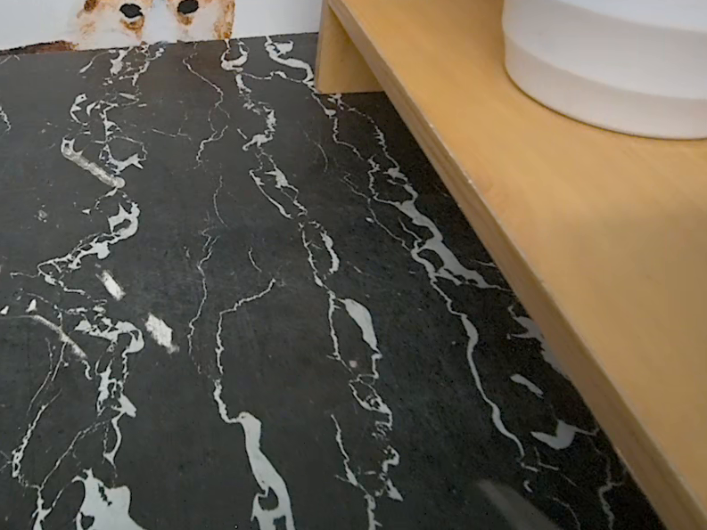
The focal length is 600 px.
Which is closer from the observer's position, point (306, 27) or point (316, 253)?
point (316, 253)

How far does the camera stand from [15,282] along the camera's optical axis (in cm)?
25.2

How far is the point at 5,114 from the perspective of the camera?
0.344m

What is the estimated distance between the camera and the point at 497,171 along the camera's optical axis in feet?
0.761

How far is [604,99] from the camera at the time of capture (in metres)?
0.248

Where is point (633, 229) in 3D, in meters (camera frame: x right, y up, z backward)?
(0.082, 0.013, -0.218)

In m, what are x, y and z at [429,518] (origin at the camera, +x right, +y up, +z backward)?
(0.020, -0.076, -0.223)

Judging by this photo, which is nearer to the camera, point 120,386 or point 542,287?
point 542,287

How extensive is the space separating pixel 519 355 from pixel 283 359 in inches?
3.75

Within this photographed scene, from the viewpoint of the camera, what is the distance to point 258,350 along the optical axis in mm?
254

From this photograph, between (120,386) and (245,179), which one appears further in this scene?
(245,179)

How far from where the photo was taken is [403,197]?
34.1 cm

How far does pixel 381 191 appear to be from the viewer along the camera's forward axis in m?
0.342

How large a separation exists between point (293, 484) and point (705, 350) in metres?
0.123

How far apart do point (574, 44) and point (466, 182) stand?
62 millimetres

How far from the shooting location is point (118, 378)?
0.231 m

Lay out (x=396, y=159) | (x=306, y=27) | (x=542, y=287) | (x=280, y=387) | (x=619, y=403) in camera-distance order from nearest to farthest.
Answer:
1. (x=619, y=403)
2. (x=542, y=287)
3. (x=280, y=387)
4. (x=396, y=159)
5. (x=306, y=27)

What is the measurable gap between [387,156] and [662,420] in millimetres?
225

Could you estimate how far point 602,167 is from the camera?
24.0cm

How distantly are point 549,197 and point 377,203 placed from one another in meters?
0.120

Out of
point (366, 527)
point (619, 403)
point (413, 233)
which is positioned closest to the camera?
point (619, 403)

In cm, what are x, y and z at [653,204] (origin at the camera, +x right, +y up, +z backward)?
(9.2, 2.1, -22.9)

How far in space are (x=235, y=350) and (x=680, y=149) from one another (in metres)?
0.178
